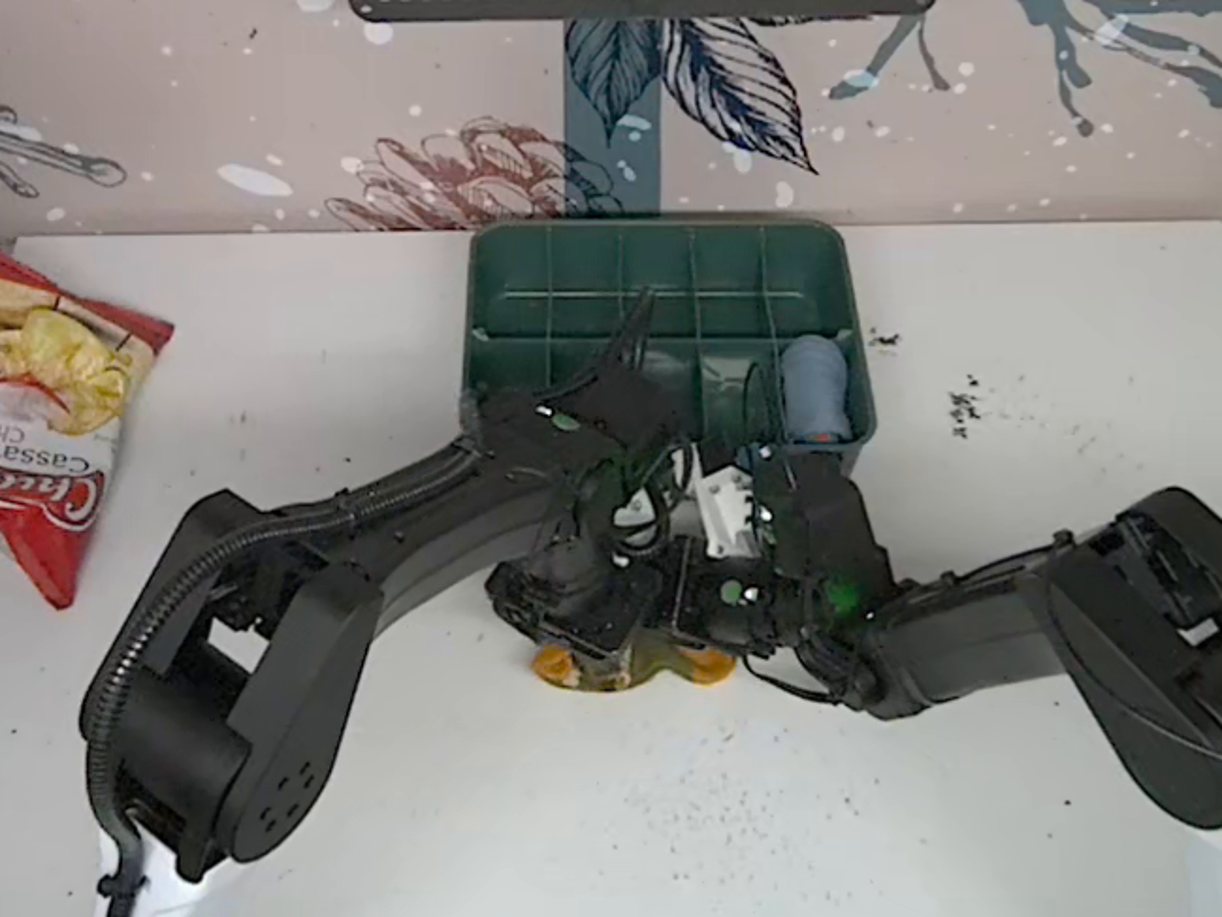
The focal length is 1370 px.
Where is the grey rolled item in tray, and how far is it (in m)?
(814, 375), 1.040 m
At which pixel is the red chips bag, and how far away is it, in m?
(29, 379), 1.052 m
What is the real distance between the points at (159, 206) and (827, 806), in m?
0.767
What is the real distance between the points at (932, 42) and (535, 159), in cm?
35.0
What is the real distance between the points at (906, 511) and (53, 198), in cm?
78.9
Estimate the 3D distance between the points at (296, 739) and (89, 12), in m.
0.742
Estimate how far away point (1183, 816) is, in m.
0.561
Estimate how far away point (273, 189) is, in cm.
123.1
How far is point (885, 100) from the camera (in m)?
1.167
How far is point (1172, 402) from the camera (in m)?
1.112
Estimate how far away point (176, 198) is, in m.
1.234
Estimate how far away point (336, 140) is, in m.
1.192
